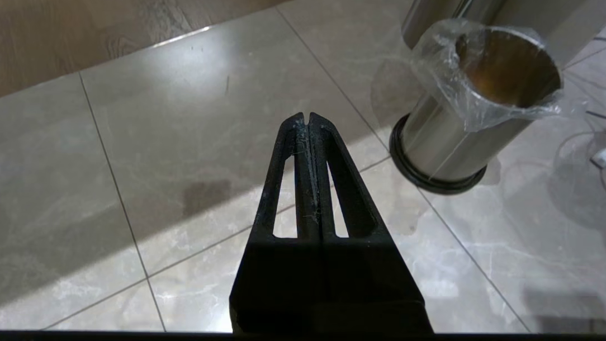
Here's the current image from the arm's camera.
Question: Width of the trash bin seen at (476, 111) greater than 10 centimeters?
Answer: Yes.

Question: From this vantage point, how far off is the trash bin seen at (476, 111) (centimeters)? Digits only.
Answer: 57.1

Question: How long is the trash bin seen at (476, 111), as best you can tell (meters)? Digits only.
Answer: 0.362

